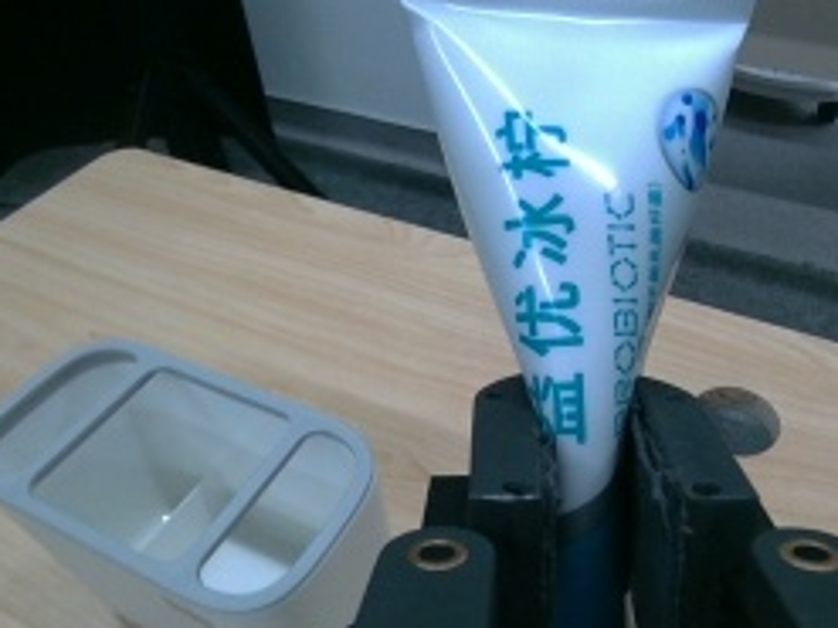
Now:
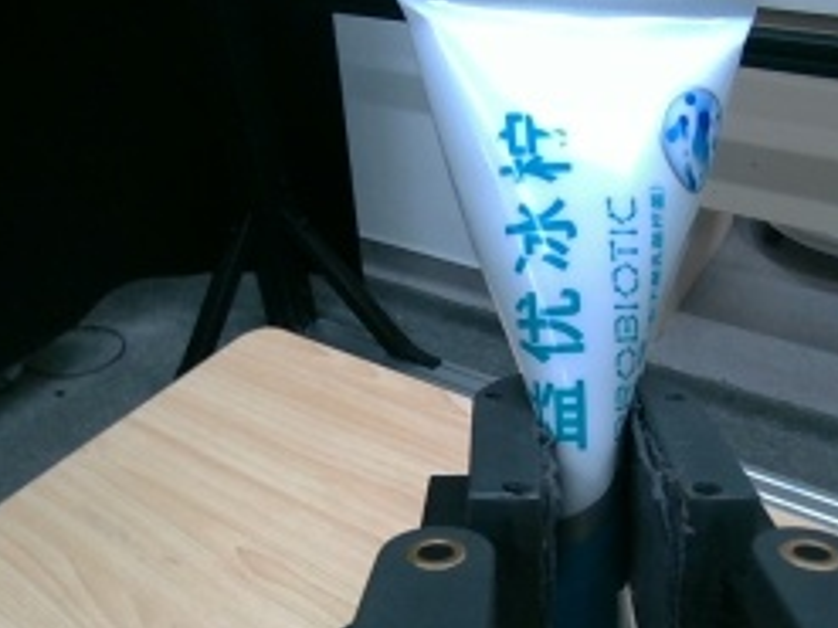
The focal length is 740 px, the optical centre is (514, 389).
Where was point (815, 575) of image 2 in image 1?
on the gripper
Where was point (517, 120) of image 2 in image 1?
moved
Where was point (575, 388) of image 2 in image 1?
moved
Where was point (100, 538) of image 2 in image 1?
out of view
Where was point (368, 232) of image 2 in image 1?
[275, 90]
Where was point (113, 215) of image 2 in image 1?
[3, 79]
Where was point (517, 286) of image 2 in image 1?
moved
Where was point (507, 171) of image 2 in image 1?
moved
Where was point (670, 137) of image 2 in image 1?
moved
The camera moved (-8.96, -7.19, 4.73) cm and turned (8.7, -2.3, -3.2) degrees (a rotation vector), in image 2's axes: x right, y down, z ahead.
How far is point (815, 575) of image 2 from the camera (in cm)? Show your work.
Match in image 1: it moves with the camera, so can't triangulate
Estimated depth ≈ 6.7 cm
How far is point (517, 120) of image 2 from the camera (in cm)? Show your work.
Match in image 1: it moved, so can't triangulate
Estimated depth ≈ 7.8 cm
